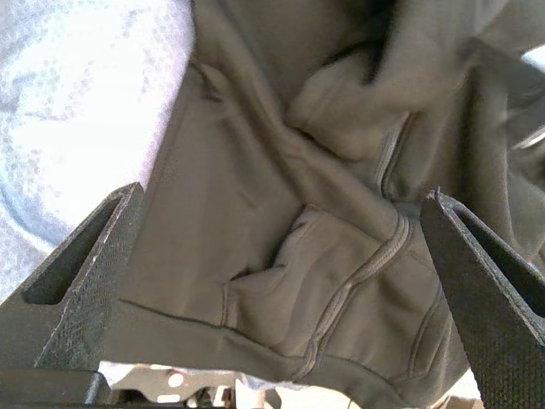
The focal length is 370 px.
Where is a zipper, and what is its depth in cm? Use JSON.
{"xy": [393, 244], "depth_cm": 37.5}
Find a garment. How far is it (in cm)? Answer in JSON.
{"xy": [282, 290], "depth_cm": 35.0}
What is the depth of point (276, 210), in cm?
35.6
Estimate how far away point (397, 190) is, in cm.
37.9
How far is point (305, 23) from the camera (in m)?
0.334
